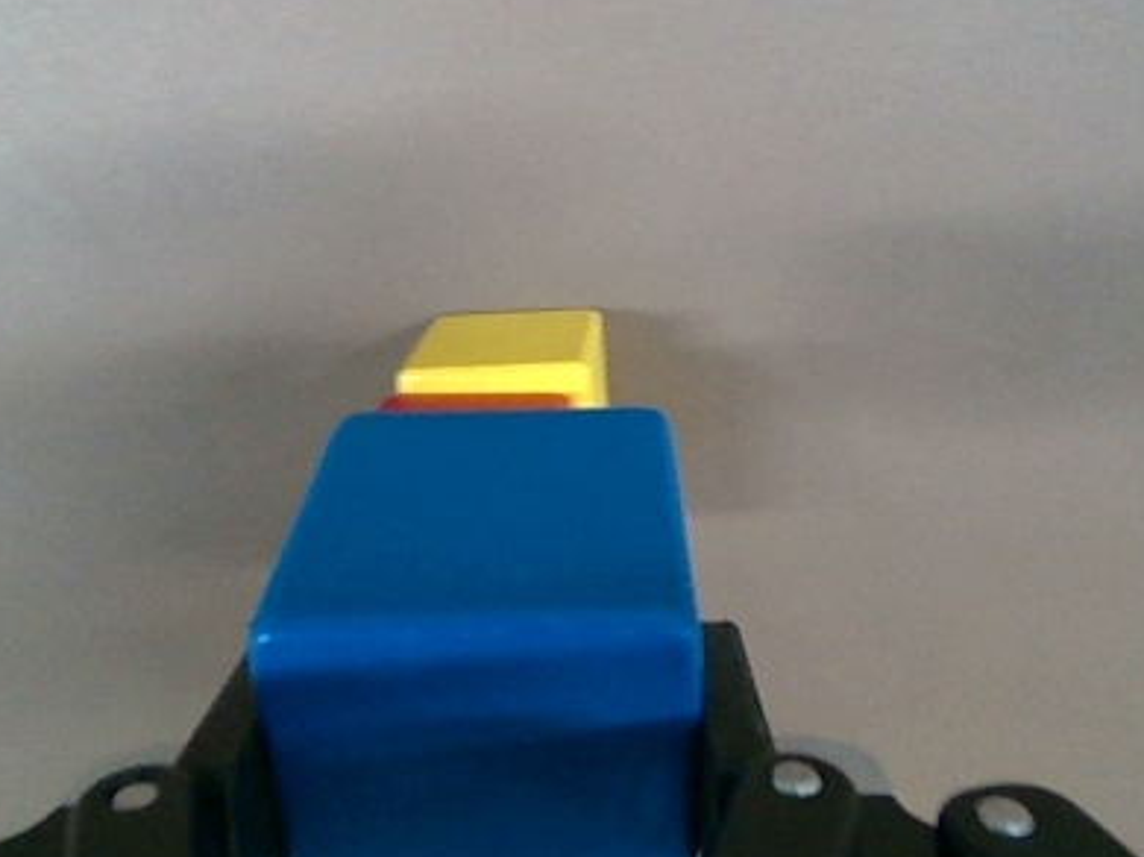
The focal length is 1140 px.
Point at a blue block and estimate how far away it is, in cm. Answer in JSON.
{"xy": [476, 632], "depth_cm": 12.6}
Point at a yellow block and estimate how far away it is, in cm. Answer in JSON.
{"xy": [476, 353], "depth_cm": 30.0}
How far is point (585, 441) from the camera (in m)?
0.16
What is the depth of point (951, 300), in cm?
32.3
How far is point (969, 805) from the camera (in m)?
0.11
